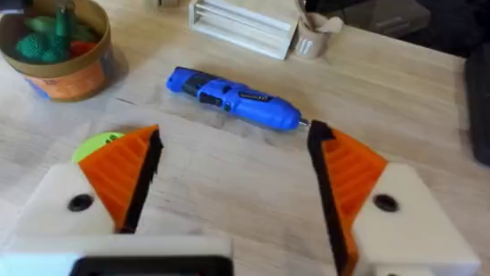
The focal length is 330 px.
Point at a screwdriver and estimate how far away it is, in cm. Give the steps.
Pixel: (235, 97)
Edges: (171, 74), (301, 123)
Span in the image = √((301 − 171)² + (123 − 74)²) = 139 px
Real span ≈ 20.8 cm
Distance = focal length × real span ÷ span in the image = 330 × 20.8 ÷ 139 = 49.4 cm
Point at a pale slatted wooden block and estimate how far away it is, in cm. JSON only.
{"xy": [245, 13], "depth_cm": 56.0}
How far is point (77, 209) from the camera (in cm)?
11.7
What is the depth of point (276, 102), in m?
0.467
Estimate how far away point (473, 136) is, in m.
0.525
